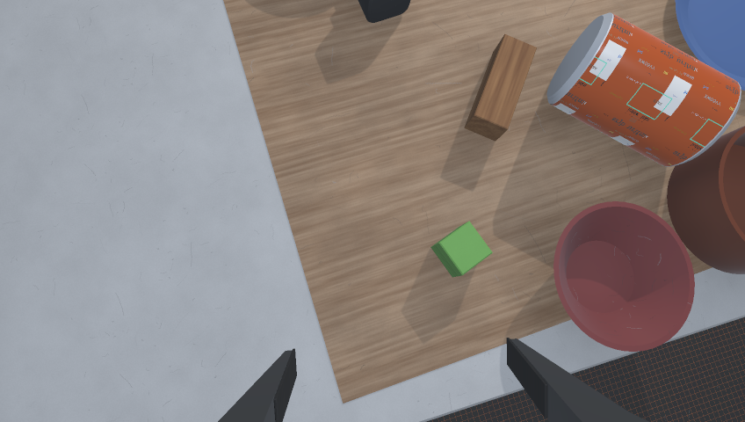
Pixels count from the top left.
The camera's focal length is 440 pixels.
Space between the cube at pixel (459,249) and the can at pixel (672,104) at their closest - 116 millimeters
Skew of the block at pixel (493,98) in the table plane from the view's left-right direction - 68°
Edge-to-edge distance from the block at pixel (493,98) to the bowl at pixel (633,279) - 80 millimeters
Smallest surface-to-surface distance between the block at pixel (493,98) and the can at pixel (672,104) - 23 millimeters
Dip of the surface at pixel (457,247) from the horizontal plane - 0°
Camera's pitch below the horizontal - 77°
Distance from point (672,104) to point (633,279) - 131 millimeters
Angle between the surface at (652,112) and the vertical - 41°
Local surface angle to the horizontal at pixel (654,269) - 54°
